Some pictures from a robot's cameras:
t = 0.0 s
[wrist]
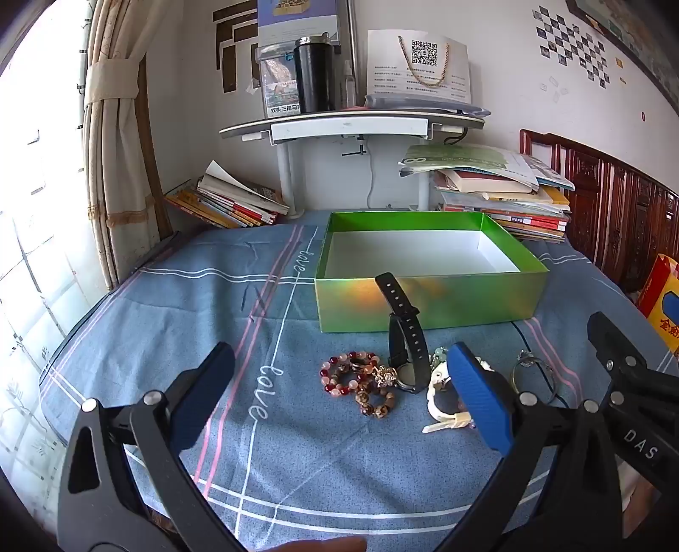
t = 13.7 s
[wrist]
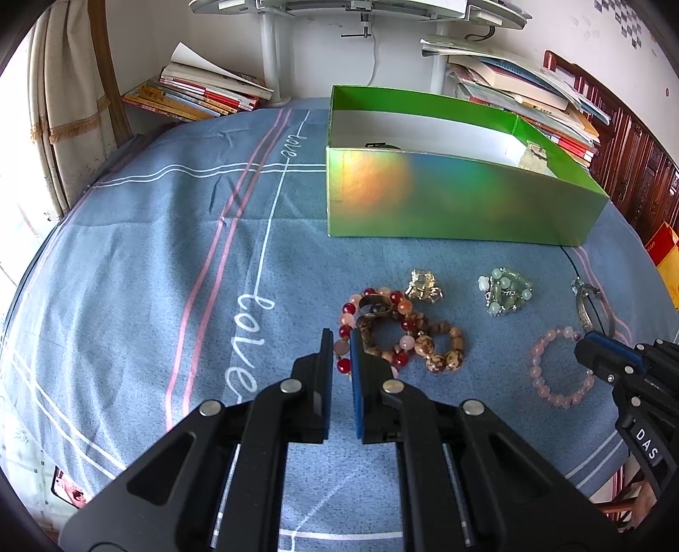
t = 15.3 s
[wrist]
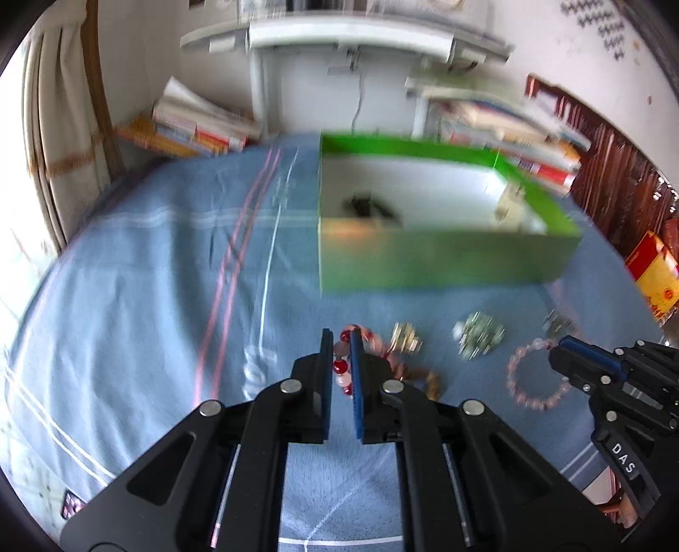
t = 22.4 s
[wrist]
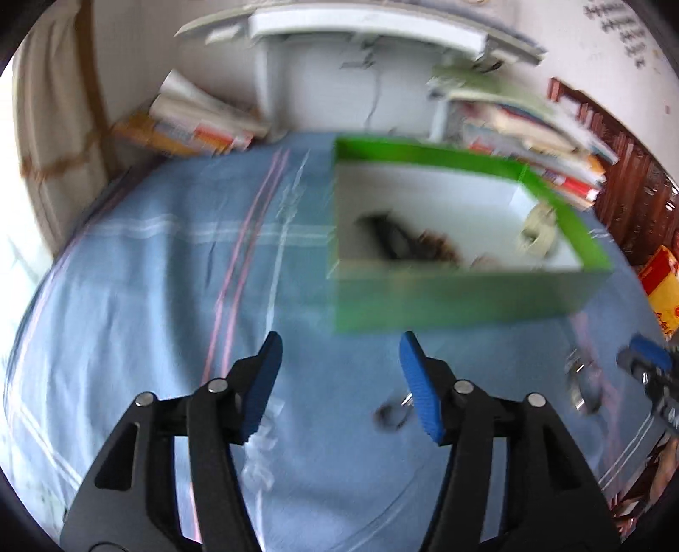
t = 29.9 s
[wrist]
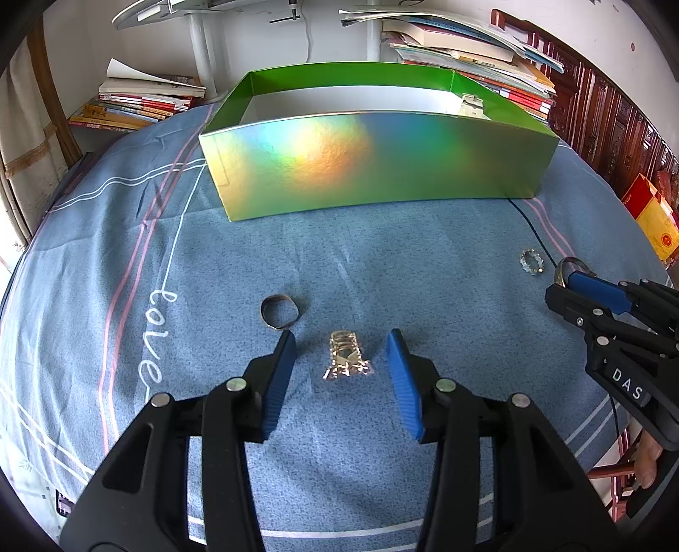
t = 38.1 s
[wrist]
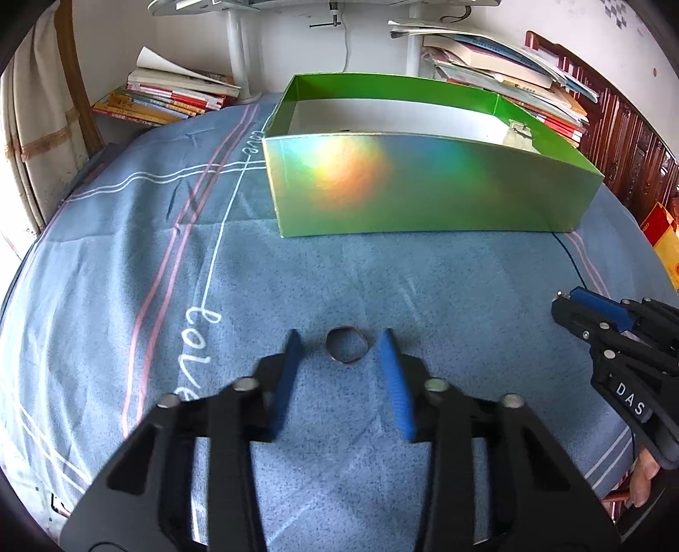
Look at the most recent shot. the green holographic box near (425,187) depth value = 15cm
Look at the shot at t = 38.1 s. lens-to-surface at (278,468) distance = 9cm
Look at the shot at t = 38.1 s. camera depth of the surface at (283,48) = 40cm
